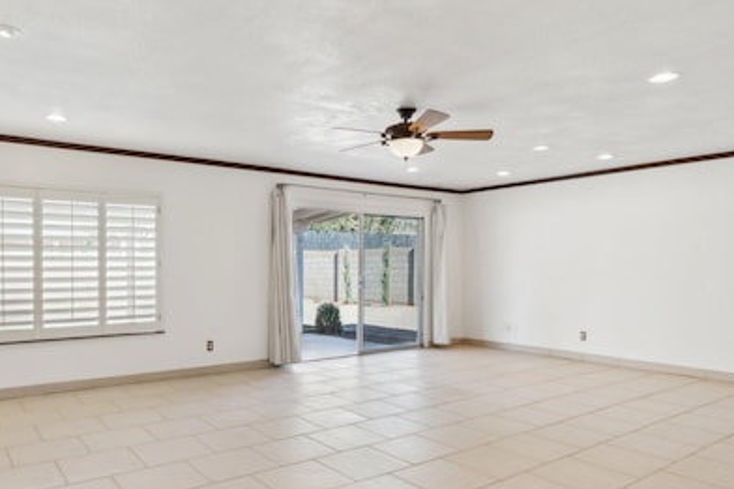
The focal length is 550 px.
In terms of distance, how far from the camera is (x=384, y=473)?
137 inches

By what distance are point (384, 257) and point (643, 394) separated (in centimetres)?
390

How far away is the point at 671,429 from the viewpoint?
466 centimetres

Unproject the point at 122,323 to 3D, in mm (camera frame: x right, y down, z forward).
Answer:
(-2661, 854, 5660)

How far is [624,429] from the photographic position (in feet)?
15.2

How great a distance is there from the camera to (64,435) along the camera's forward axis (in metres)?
3.95

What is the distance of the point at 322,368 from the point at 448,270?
311cm

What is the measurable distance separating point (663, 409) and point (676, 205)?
274 centimetres

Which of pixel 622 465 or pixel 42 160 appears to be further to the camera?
pixel 42 160

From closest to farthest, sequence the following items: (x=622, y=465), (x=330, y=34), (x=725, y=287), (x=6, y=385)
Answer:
(x=330, y=34), (x=622, y=465), (x=6, y=385), (x=725, y=287)

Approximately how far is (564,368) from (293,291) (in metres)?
3.63

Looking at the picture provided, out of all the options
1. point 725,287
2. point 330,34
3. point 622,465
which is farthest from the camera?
point 725,287

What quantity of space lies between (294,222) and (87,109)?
3542 mm

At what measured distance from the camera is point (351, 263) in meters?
8.11

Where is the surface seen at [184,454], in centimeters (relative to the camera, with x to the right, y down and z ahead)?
(-129, 147, 366)

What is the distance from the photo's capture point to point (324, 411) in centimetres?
492

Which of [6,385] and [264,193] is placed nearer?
[6,385]

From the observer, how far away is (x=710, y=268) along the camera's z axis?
6.68 meters

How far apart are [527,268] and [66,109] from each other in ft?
21.7

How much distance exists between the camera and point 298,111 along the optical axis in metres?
4.43

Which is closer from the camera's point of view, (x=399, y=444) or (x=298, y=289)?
(x=399, y=444)

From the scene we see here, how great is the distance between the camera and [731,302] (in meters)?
6.51

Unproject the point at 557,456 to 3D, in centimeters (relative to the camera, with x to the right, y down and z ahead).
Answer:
(131, 149, 393)
